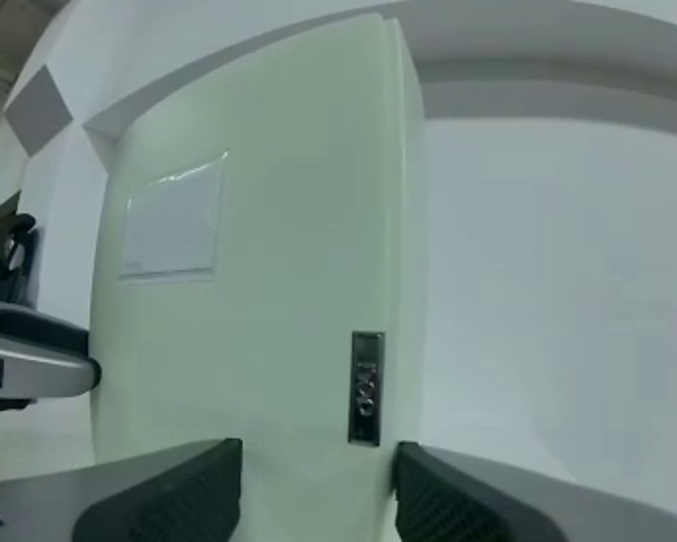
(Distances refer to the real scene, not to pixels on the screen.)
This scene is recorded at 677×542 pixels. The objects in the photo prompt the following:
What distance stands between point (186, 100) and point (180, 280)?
9.8cm

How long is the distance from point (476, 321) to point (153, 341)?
1.561 feet

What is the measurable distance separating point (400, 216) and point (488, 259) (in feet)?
1.496

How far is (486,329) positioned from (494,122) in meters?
0.397

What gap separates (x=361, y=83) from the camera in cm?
10.3

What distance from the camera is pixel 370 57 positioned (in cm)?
10.4

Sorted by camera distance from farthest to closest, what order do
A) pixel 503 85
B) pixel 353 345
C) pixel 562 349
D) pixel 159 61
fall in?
pixel 159 61 → pixel 503 85 → pixel 562 349 → pixel 353 345

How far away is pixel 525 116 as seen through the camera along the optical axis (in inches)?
19.80

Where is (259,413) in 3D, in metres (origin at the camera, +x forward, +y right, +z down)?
(0.095, -0.028, 0.050)

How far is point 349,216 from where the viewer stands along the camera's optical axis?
3.79 inches

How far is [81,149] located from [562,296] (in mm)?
1261

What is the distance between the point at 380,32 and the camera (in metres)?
0.106

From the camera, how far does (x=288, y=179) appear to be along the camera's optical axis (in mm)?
105

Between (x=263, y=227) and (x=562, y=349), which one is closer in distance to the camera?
(x=263, y=227)

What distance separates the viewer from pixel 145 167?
139 millimetres

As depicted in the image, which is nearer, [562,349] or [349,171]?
[349,171]

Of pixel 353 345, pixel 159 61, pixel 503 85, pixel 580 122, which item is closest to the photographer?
pixel 353 345

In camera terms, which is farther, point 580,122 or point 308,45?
point 580,122

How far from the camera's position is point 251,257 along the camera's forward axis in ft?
0.345

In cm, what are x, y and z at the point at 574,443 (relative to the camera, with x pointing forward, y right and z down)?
(38.0, 40.9, 28.4)

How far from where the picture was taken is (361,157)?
98 millimetres

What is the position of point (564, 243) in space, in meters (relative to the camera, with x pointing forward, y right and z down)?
(0.448, 0.392, -0.054)

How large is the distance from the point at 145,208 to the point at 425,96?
0.613 metres
